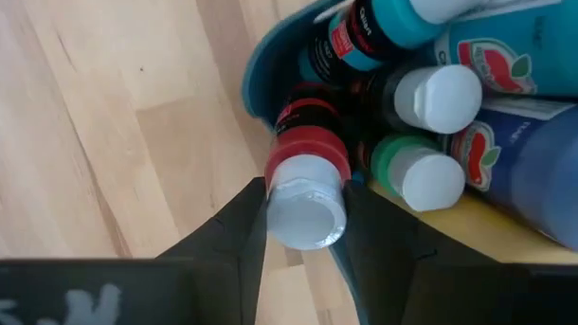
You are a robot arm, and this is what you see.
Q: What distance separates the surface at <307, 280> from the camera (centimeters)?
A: That's 25.8 cm.
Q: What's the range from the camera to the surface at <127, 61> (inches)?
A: Depth: 8.2 in.
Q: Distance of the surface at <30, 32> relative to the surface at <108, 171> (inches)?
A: They're about 4.2 in apart.
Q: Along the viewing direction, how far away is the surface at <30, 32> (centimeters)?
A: It's roughly 20.1 cm from the lens.
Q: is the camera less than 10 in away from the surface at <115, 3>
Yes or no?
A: Yes.
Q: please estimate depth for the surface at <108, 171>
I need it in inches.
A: The camera is 9.0 in from the surface at <108, 171>.
